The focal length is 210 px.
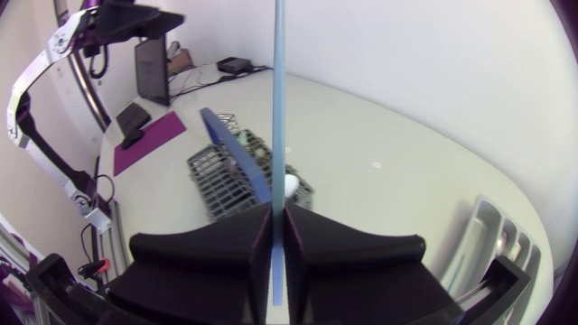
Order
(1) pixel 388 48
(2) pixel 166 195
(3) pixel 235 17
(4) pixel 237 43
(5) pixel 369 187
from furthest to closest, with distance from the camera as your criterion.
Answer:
(4) pixel 237 43 > (3) pixel 235 17 > (1) pixel 388 48 > (2) pixel 166 195 > (5) pixel 369 187

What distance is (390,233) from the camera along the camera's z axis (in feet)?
1.07

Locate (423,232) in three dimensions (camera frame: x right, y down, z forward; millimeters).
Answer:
(278, 157, 308)

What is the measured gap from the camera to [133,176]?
1.824ft

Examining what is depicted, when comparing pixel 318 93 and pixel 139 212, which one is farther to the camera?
pixel 318 93

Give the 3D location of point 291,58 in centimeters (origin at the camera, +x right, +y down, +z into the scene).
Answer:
(4.9, -43.5, 88.2)

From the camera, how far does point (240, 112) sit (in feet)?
2.40

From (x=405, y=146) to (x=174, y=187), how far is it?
63.6 centimetres

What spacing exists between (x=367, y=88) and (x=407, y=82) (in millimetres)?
163

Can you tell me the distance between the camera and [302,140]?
1.849 ft

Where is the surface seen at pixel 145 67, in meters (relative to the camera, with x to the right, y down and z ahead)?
(-0.801, -0.505, 0.953)

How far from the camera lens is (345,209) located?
38.6 cm

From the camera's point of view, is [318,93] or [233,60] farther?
[233,60]

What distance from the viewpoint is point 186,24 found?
1.63 m

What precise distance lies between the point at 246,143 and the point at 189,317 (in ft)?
1.21

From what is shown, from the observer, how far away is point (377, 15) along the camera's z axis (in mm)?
476

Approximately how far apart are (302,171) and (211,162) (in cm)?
21.2

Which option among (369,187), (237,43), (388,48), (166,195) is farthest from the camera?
(237,43)

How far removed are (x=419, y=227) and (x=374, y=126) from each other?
33.4cm

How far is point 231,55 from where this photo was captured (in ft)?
4.25

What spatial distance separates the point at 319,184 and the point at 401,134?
0.30 metres

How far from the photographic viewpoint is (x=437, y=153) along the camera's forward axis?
17.44 inches

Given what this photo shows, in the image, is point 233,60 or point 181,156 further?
point 233,60
